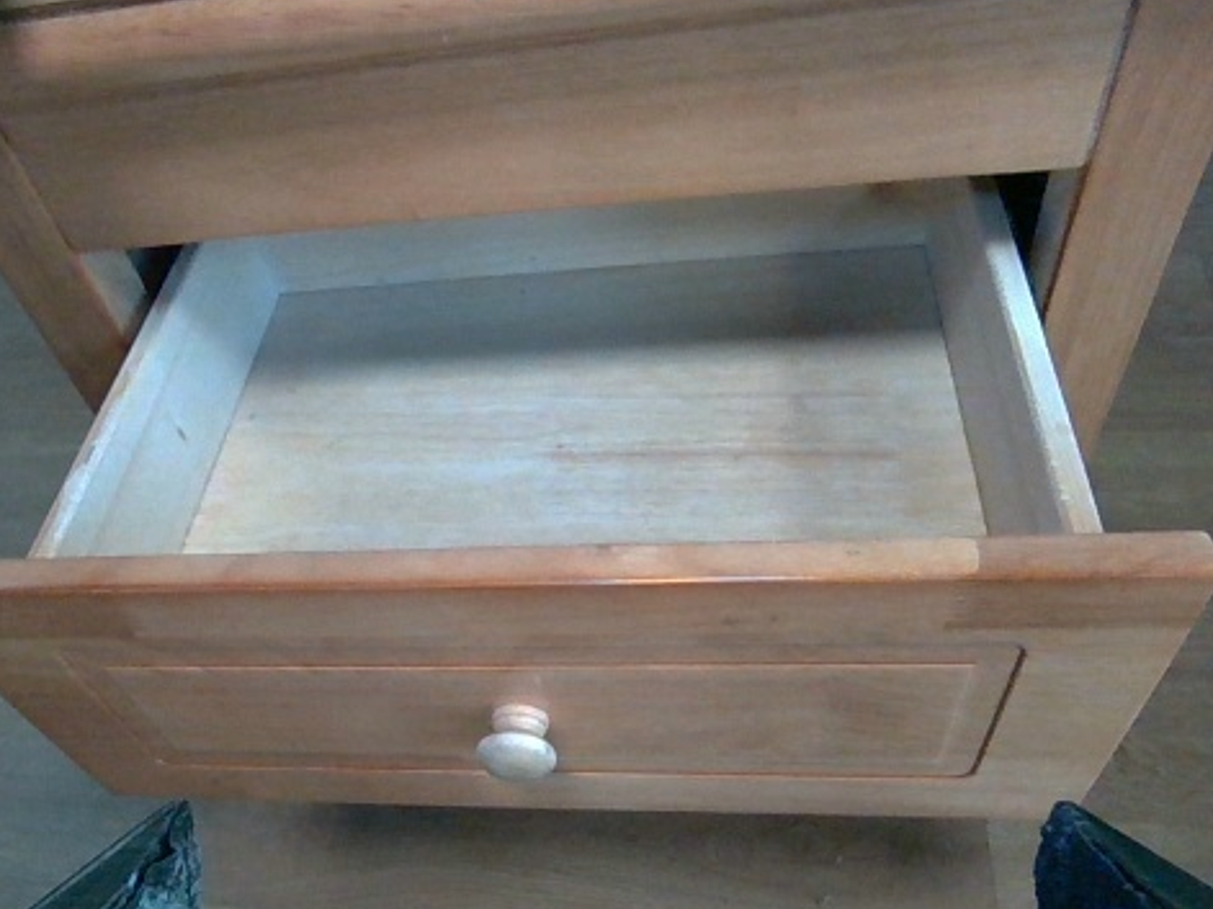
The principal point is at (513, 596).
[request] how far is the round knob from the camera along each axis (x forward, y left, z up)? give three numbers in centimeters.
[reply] (31.6, -0.1, -4.8)
